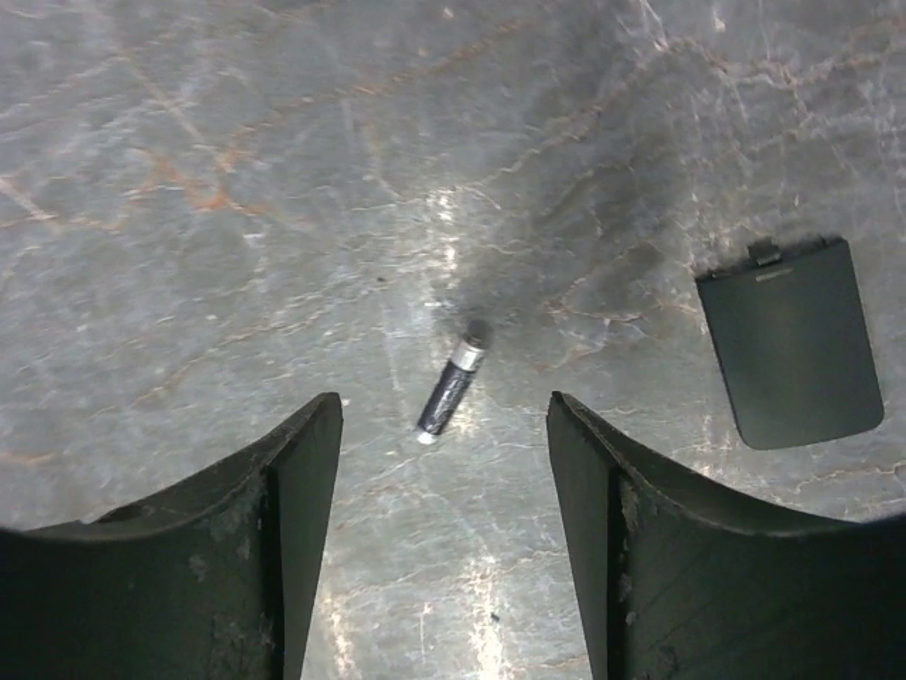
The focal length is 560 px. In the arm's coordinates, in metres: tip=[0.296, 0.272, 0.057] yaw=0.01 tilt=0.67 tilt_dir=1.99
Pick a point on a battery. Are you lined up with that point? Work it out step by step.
Battery: pixel (463, 361)
Spot straight below the gripper: (475, 368)
Error right in the image ~ -0.004 m
Error up in the image ~ 0.002 m
Image right, in the arm's axes = (cos(yaw), sin(yaw)) = (cos(0.01), sin(0.01)) = (1.000, 0.010)
Image up, in the arm's axes = (-sin(yaw), cos(yaw)) = (-0.010, 1.000)
Move = error right * image right + error up * image up = -0.004 * (1.000, 0.010) + 0.002 * (-0.010, 1.000) = (-0.004, 0.002) m
Goal = tip + move = (0.296, 0.272) + (-0.004, 0.002) = (0.292, 0.274) m
Distance to move = sqrt((-0.004)**2 + 0.002**2) = 0.004 m
Lined up (within 0.02 m)? 0.004 < 0.02, so yes
